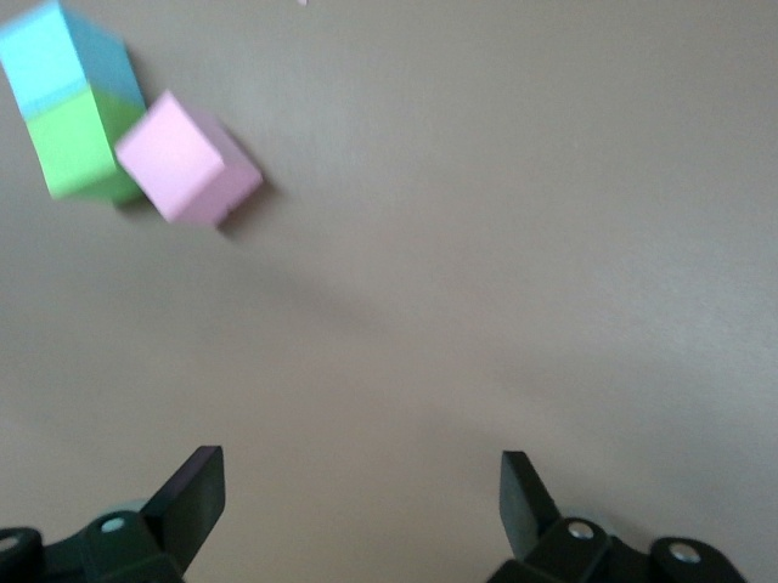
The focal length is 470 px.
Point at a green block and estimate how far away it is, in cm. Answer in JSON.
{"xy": [74, 136], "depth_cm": 33.5}
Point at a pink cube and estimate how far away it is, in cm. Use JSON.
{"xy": [179, 154], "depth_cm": 32.4}
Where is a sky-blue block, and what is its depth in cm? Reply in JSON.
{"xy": [55, 54], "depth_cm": 33.1}
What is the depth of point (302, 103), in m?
0.367
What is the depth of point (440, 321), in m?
0.365
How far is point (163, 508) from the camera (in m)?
0.114
